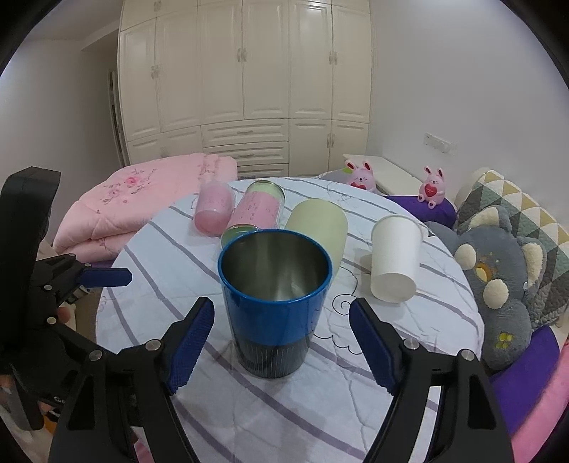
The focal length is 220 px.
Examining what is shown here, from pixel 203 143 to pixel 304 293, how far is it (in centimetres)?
199.3

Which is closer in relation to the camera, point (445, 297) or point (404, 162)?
point (445, 297)

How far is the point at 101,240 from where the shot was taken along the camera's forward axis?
0.722m

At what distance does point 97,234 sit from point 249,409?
3.132 ft

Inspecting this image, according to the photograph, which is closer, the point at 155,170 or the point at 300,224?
the point at 300,224

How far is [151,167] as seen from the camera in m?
1.161

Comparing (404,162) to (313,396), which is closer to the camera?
(313,396)

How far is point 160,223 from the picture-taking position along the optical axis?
360 mm

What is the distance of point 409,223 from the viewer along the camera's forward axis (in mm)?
230

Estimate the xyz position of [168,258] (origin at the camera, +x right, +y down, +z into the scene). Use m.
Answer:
(-0.161, 0.020, 0.285)

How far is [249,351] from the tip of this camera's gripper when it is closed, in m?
0.045

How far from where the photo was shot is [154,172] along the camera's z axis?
1.097 metres

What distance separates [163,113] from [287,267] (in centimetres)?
208.9

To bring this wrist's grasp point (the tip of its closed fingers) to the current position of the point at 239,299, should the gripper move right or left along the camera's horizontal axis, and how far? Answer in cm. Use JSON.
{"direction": "left", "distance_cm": 2.2}

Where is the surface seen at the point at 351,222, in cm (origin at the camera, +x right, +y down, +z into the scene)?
(11.8, -3.7, 35.5)

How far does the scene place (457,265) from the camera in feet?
0.875

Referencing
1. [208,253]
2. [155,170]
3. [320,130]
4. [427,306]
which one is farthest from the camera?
[320,130]

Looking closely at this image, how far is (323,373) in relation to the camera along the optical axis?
0.163 meters

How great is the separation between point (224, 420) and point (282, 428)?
0.147 ft

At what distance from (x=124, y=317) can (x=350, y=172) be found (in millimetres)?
1388

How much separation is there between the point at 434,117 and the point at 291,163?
133.8cm

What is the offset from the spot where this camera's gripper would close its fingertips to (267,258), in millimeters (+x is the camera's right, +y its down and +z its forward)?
(-11, -26, 27)

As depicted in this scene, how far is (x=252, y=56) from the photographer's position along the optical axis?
4.330ft

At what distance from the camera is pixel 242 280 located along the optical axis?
149 mm

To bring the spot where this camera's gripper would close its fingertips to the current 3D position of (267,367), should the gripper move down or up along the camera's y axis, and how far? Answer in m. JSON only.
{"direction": "down", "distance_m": 0.056}

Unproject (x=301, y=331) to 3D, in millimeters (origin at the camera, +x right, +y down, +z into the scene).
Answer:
(12, 51, 121)

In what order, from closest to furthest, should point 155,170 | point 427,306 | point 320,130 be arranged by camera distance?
1. point 427,306
2. point 155,170
3. point 320,130
